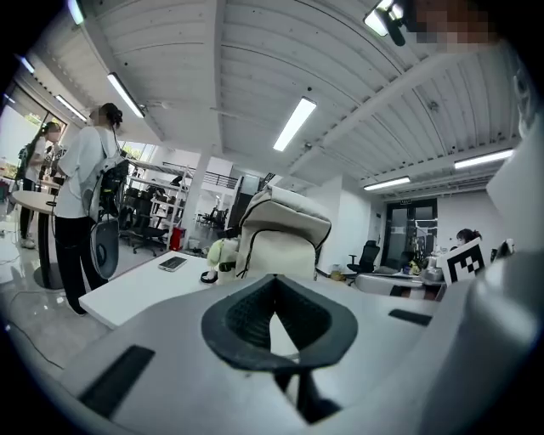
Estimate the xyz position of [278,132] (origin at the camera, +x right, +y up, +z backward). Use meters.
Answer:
(0.105, 1.635, -2.284)

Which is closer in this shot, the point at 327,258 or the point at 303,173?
the point at 327,258

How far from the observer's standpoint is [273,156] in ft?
10.866

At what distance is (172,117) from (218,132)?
44.74 inches

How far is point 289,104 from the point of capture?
1600 mm

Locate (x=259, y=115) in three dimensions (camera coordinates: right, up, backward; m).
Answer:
(-0.237, 1.766, -1.936)

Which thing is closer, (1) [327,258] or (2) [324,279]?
(2) [324,279]

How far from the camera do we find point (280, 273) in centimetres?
36.5

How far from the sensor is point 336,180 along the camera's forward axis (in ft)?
11.166

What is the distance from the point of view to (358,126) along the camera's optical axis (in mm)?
1637

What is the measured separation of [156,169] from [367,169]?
5313 mm

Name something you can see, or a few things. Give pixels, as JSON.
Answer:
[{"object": "person", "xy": [86, 200]}]

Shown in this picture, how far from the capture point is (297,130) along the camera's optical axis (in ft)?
5.478

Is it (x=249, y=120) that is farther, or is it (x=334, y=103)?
(x=249, y=120)

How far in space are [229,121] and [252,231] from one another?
2730mm

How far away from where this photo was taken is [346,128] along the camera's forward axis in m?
1.625

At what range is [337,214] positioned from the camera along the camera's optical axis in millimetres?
3120

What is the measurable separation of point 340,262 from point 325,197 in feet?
6.143
